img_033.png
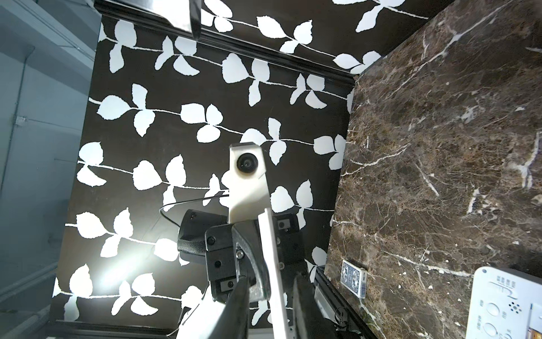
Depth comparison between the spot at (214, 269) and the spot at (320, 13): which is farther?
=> the spot at (320, 13)
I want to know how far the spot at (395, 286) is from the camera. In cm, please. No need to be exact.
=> 41 centimetres
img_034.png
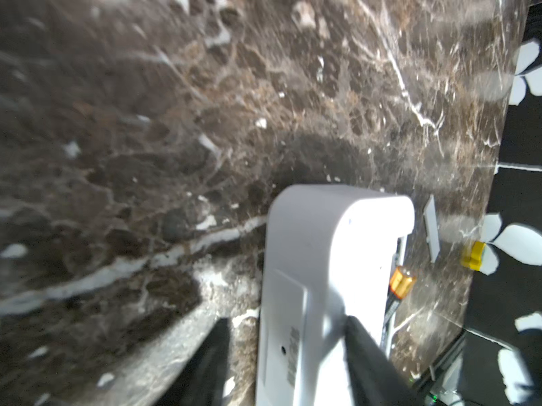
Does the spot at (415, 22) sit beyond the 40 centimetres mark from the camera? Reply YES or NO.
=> NO
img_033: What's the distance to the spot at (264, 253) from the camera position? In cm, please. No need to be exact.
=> 13 centimetres
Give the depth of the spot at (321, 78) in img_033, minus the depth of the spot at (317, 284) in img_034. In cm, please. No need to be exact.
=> 68 centimetres
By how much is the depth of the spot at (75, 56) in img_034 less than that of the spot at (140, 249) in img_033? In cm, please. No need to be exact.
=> 61 centimetres
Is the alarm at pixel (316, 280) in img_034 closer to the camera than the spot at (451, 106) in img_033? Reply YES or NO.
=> YES
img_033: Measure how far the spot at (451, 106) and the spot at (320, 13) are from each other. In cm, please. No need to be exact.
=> 39 centimetres
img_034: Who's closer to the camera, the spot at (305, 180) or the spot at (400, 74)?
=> the spot at (305, 180)
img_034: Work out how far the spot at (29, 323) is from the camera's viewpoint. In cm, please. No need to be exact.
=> 7 centimetres
